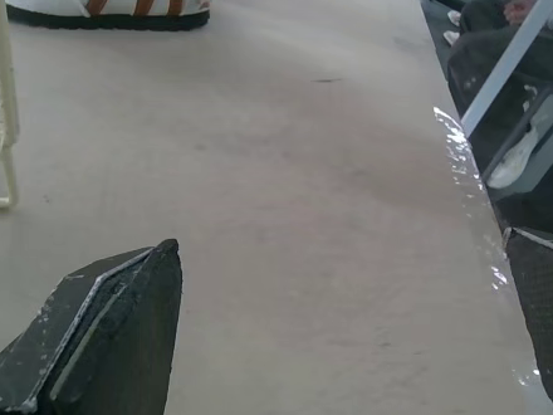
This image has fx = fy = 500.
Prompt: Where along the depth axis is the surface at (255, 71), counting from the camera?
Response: 33.2 centimetres

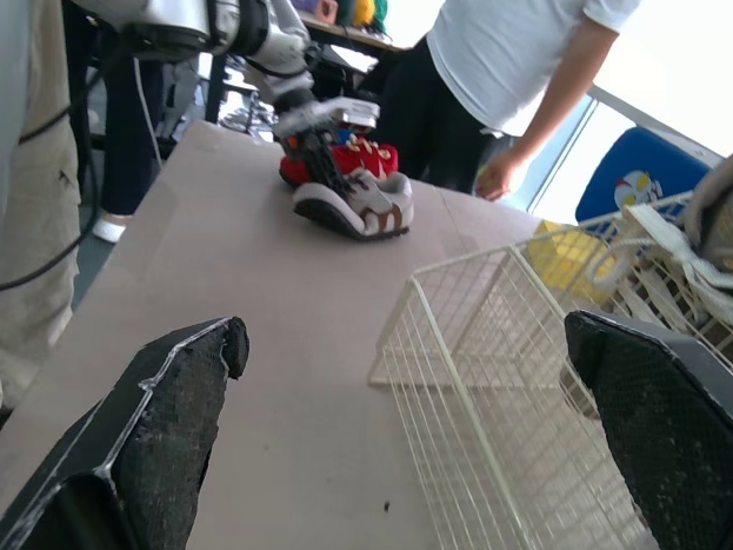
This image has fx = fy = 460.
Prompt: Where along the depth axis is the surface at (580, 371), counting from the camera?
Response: 9.7 centimetres

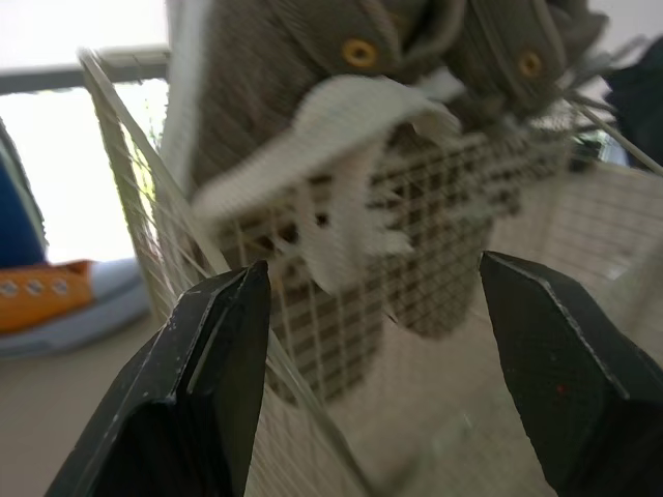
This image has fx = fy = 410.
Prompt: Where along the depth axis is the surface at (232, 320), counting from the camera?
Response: 7.1 centimetres

